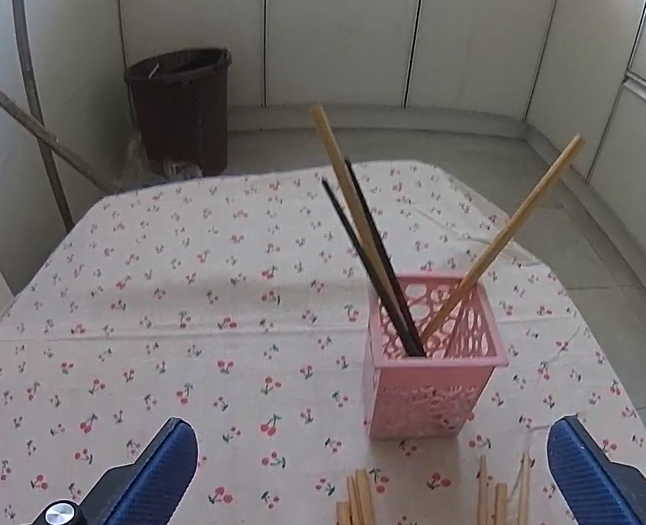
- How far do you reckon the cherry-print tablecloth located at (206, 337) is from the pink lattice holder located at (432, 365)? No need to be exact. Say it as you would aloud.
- twenty-one centimetres
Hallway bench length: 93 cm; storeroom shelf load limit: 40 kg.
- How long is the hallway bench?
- 93 cm
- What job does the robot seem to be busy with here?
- Sorting sticks into a holder
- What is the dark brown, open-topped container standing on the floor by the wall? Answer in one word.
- Bin
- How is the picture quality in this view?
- The scene is evenly lit but looks a little soft and grainy.
